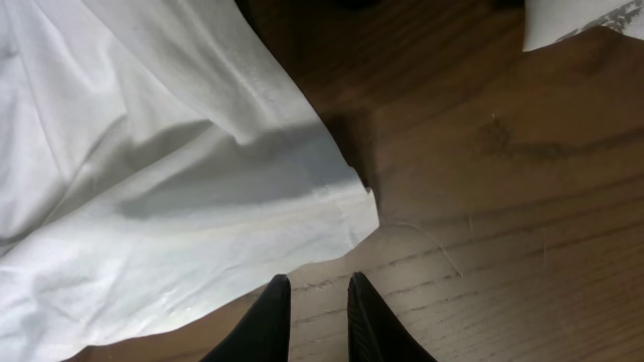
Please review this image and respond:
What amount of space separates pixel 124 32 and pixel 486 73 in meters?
0.159

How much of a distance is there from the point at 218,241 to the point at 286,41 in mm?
111

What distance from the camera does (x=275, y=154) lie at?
6.53 inches

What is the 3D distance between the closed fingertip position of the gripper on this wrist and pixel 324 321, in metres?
0.122

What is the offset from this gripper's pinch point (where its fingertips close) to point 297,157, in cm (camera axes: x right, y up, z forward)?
(-1.0, 4.6, 6.6)

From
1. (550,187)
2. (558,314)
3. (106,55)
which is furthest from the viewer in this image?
(558,314)

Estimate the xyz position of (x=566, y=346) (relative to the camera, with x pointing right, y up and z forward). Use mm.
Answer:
(153, -103, 200)

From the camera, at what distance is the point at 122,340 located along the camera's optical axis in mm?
219

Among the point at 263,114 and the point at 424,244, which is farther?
the point at 424,244

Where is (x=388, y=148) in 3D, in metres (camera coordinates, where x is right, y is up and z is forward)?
(0.036, 0.016, 0.167)

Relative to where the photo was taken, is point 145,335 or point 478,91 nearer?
point 478,91

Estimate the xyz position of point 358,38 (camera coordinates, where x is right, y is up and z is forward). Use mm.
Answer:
(18, 65, 151)

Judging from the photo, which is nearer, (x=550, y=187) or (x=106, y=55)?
(x=106, y=55)

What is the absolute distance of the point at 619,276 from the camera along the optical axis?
183 millimetres

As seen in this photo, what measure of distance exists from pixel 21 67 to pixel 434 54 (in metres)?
0.203

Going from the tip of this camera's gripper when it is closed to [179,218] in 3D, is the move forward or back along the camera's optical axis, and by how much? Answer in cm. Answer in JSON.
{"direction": "forward", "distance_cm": 4.9}

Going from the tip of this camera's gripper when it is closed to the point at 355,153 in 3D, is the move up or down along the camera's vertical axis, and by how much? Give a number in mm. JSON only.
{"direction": "up", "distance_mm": 48}

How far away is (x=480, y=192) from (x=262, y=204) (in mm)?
114

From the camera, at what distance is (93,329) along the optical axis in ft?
0.644

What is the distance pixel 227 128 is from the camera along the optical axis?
0.526ft

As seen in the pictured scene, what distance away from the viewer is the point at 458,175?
169 millimetres

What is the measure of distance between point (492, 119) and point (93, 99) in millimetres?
197

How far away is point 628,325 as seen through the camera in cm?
19.2

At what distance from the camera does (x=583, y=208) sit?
0.562 feet

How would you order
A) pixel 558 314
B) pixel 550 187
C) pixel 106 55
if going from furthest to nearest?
pixel 558 314 → pixel 550 187 → pixel 106 55

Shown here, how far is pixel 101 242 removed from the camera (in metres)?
0.177
